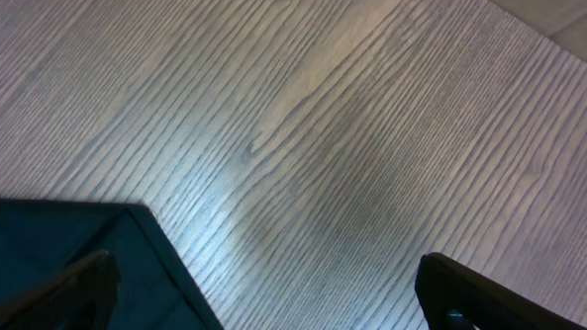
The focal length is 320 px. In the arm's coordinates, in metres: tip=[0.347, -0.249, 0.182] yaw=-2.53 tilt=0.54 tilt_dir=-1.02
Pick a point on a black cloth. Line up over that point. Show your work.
Black cloth: pixel (20, 237)
Where the gripper would land: (261, 214)
Gap right in the image: about -0.209 m
Gap up in the image: about -0.021 m
Image right, in the arm's axes = (cos(yaw), sin(yaw)) = (cos(-2.53), sin(-2.53)) = (-0.819, -0.574)
Image up, in the arm's axes = (-sin(yaw), cos(yaw)) = (0.574, -0.819)
Move = gap right * image right + gap up * image up = -0.209 * (-0.819, -0.574) + (-0.021) * (0.574, -0.819) = (0.159, 0.137) m
Goal = tip + move = (0.347, -0.249) + (0.159, 0.137) = (0.506, -0.112) m
Distance to move = sqrt(0.159^2 + 0.137^2) = 0.210 m
Lined up already (within 0.02 m)? 0.210 >= 0.02, so no
